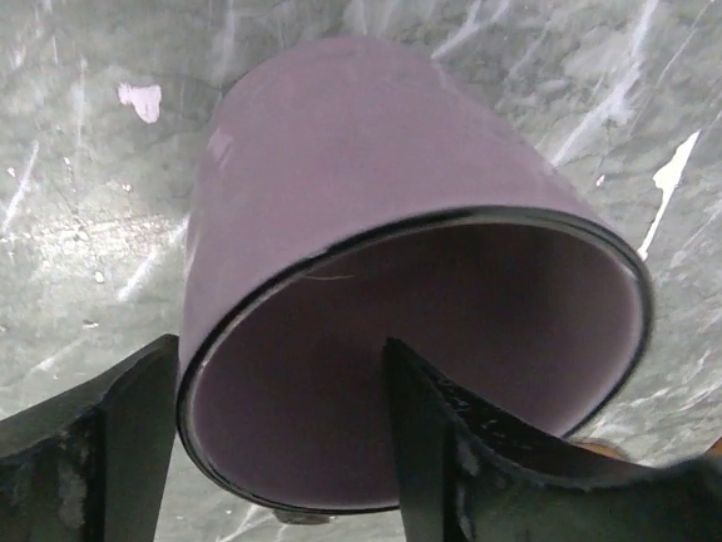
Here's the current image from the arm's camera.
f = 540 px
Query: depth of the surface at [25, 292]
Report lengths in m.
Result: approximately 0.171 meters
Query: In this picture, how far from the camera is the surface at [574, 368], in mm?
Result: approximately 139 millimeters
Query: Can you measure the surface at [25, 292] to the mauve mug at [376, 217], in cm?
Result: approximately 14.2 centimeters
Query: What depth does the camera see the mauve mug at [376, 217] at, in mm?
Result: approximately 90 millimeters
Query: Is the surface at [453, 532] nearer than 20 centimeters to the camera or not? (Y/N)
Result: Y
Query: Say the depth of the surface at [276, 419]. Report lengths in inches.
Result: approximately 5.6 inches
